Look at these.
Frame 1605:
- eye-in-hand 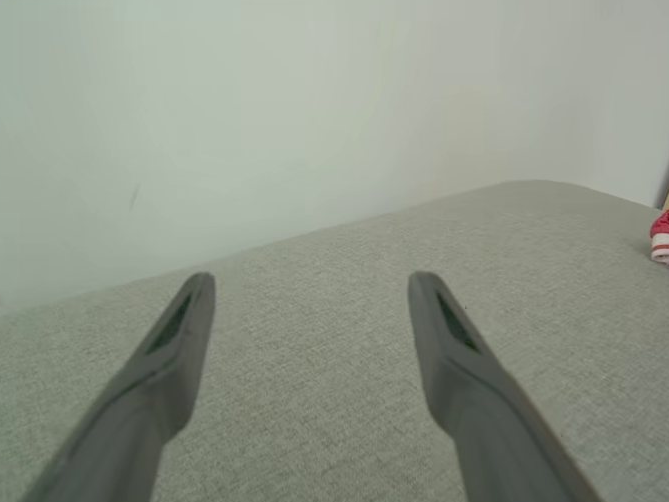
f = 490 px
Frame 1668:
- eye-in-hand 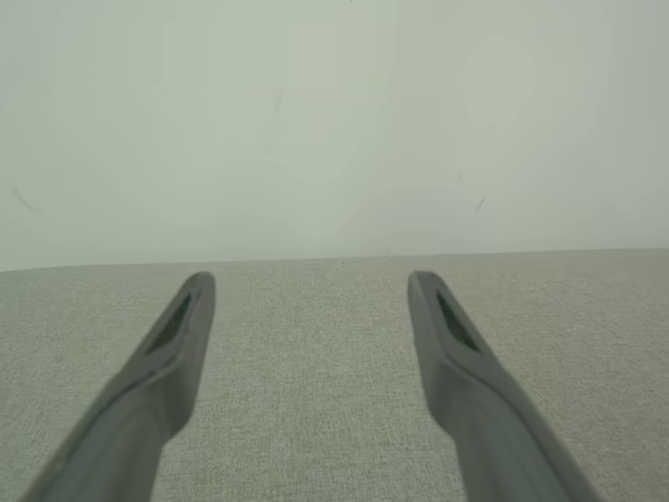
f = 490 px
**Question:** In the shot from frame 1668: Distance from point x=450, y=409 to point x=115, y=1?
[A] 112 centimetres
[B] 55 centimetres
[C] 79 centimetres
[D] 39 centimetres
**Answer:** [B] 55 centimetres

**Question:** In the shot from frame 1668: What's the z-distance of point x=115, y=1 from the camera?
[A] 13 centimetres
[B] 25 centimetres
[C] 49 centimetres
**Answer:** [C] 49 centimetres

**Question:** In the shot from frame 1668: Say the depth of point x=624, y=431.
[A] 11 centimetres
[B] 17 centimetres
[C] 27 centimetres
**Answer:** [C] 27 centimetres

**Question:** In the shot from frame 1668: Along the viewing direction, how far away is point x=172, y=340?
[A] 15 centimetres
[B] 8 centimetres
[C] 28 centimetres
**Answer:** [B] 8 centimetres

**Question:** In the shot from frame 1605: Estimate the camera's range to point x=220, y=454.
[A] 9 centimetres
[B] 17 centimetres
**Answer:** [B] 17 centimetres

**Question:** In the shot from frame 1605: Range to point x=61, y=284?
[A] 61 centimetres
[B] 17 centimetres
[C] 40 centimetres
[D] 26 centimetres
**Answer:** [C] 40 centimetres

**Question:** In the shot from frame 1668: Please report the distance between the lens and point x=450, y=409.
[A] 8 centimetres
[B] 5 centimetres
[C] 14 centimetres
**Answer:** [A] 8 centimetres

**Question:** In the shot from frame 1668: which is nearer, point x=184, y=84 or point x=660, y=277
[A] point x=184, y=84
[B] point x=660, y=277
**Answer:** [B] point x=660, y=277

